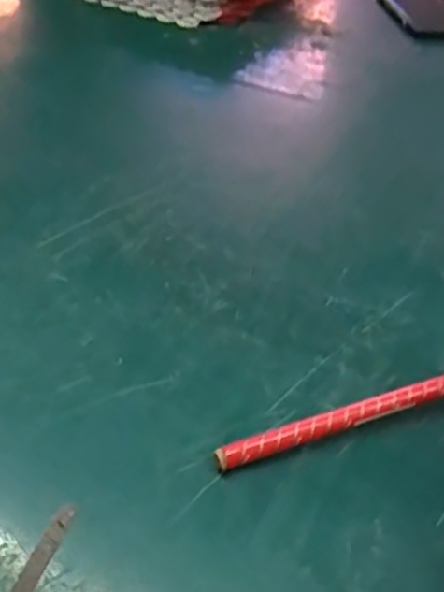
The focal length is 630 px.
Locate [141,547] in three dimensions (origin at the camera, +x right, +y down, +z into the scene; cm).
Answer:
(-3.7, 11.5, 28.9)

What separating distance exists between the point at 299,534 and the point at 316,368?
10.4cm

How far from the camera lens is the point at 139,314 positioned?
0.403 metres

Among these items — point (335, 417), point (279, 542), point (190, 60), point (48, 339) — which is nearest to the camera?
point (279, 542)

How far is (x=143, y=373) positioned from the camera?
366mm

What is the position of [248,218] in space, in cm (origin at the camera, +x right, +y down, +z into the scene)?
(2.0, -6.0, 48.9)

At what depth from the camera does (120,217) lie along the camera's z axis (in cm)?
48.1

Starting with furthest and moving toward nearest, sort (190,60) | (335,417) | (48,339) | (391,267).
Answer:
(190,60), (391,267), (48,339), (335,417)

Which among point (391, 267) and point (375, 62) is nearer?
point (391, 267)

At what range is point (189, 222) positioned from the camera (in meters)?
0.480

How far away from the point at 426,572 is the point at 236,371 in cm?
14.2

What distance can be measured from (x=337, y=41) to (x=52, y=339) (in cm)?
55.7

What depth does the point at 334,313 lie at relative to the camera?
0.409m

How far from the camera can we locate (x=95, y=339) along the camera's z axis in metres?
0.385

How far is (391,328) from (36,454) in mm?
225

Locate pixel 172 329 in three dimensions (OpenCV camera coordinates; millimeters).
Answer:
(-31, 21, 394)

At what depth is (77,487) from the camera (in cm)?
31.0

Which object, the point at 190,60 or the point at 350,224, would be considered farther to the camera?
the point at 190,60

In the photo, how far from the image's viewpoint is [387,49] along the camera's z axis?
0.757 m

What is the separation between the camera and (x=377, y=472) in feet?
1.055

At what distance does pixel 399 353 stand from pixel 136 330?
0.162m

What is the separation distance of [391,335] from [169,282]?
0.148 metres

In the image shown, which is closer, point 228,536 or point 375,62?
point 228,536
